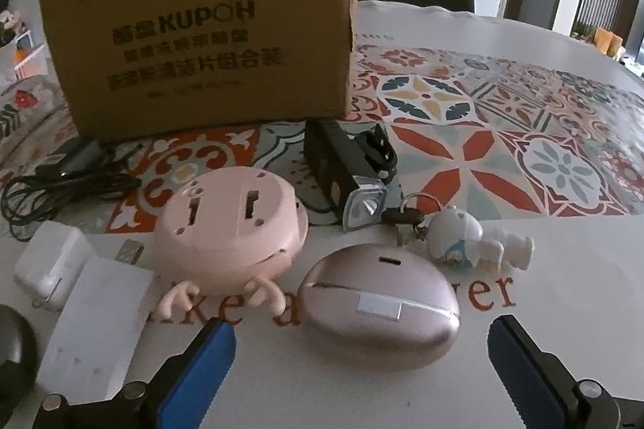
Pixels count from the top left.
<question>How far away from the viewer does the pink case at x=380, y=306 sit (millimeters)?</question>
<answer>Approximately 112 millimeters.</answer>
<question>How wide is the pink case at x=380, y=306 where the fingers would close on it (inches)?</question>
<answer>Approximately 2.4 inches.</answer>
